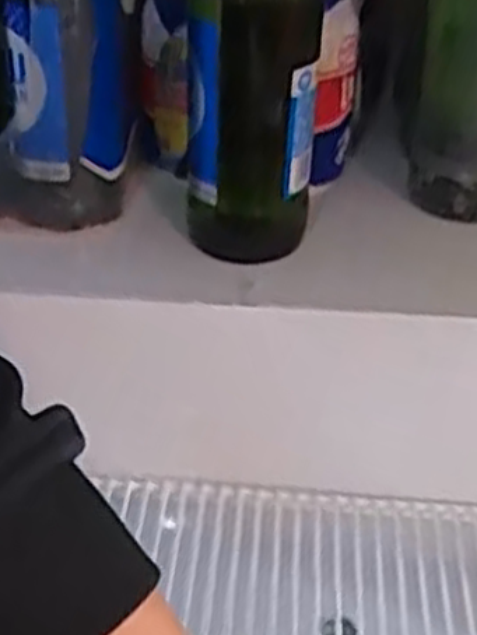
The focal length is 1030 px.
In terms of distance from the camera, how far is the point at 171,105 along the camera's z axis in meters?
0.62

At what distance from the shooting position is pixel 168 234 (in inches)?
23.97

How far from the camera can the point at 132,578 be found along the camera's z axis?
1.159 feet

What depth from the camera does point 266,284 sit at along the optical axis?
1.843 ft

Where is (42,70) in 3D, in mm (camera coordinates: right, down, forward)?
(-102, -129, 541)

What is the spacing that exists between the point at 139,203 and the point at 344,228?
0.12 metres

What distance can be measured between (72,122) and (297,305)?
15.6 centimetres

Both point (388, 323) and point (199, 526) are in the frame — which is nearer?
point (388, 323)

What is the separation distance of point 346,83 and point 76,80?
0.534 ft

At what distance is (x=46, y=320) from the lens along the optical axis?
0.57 meters

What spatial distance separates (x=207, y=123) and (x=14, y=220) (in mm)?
129

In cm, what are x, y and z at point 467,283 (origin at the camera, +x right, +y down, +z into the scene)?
(12.2, -1.8, 56.2)

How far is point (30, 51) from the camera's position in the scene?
1.756 feet

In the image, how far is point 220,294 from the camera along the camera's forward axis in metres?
0.55

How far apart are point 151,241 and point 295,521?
0.18 m

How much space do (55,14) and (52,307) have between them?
0.497 ft

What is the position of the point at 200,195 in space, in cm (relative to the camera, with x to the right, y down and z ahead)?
(-2.1, -6.7, 57.0)

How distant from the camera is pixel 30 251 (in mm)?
596

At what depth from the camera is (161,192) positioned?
0.63m
